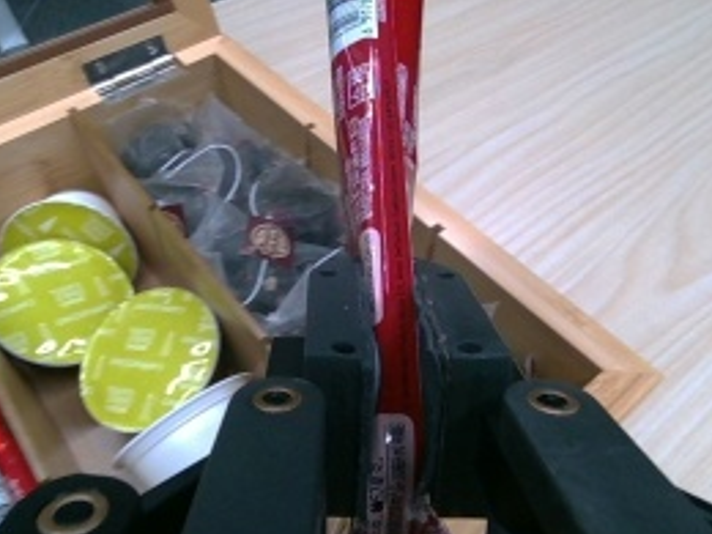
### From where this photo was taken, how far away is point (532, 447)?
About 0.065 meters.

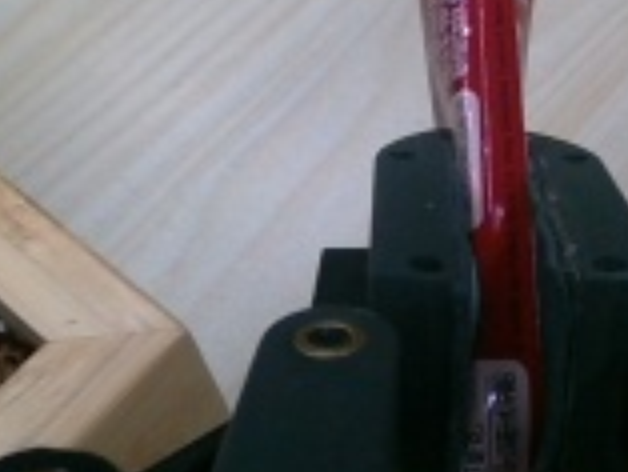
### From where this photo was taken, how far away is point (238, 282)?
About 0.199 meters.

